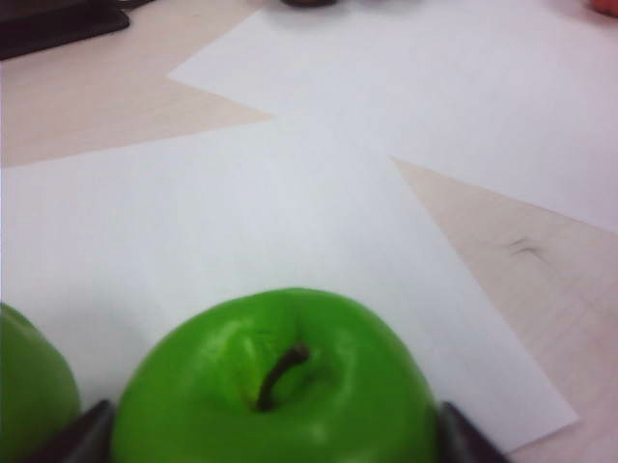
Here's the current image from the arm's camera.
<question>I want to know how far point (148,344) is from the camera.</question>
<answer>approx. 17.4 cm</answer>
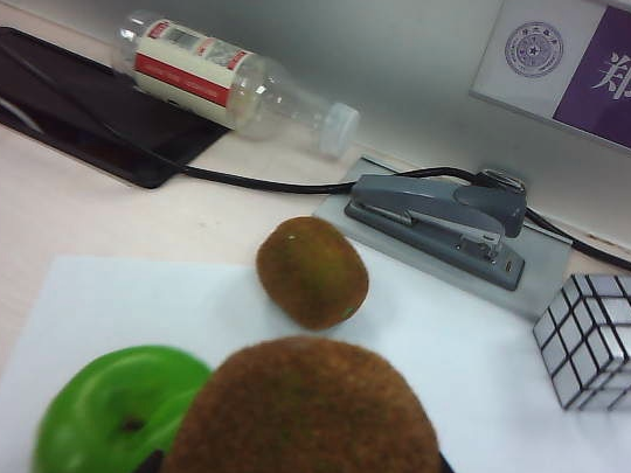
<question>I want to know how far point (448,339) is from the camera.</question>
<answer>approx. 33.4 cm</answer>
